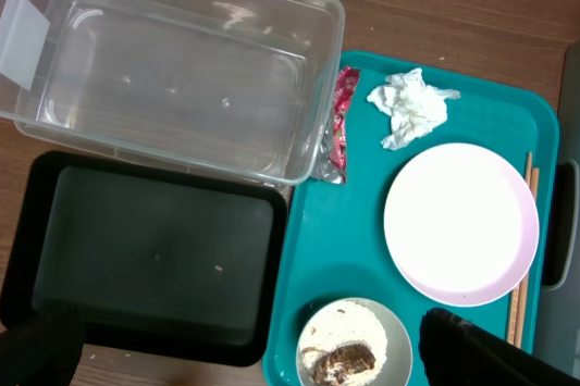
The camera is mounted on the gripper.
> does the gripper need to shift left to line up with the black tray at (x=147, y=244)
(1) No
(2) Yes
2
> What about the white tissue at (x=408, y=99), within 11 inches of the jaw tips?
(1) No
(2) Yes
1
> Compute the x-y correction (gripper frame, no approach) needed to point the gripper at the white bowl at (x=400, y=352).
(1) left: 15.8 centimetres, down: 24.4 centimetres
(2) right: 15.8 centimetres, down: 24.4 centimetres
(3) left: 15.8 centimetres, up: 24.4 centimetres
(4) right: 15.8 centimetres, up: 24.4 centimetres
2
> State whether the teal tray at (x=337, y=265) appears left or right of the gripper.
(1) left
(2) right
2
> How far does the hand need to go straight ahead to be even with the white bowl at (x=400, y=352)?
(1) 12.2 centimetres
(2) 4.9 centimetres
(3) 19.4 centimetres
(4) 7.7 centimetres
3
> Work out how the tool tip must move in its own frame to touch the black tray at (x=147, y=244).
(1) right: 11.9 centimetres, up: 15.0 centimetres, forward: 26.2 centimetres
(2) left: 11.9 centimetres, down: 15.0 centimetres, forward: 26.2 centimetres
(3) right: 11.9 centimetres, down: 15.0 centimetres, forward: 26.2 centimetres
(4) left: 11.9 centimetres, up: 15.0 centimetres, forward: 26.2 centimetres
2
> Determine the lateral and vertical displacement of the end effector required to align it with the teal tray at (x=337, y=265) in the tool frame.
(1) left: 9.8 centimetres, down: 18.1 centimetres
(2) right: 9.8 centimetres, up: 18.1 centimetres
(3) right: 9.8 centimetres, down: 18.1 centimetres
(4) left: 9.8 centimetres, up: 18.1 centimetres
3
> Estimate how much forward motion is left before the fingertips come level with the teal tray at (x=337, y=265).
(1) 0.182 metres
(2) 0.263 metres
2
